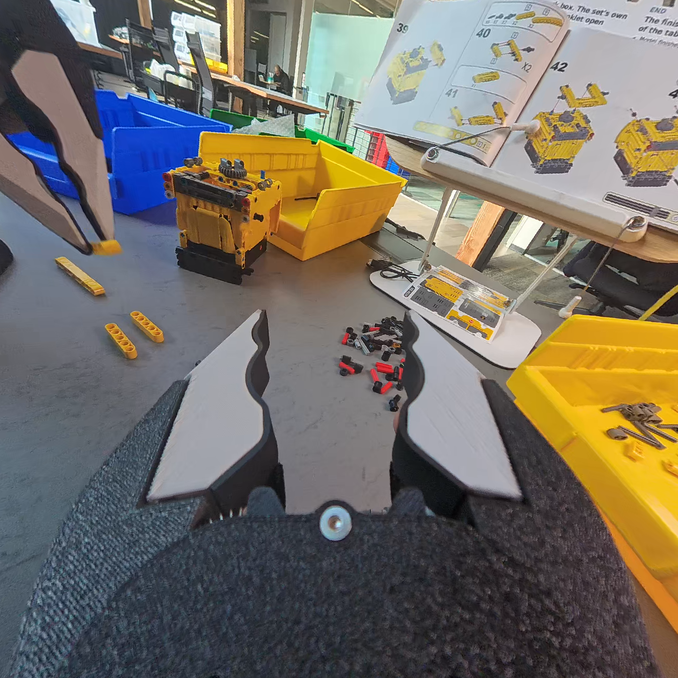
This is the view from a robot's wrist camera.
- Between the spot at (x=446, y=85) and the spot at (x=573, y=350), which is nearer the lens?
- the spot at (x=573, y=350)
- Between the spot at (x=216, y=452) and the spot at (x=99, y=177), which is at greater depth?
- the spot at (x=99, y=177)
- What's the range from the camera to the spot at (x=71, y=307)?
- 244 mm
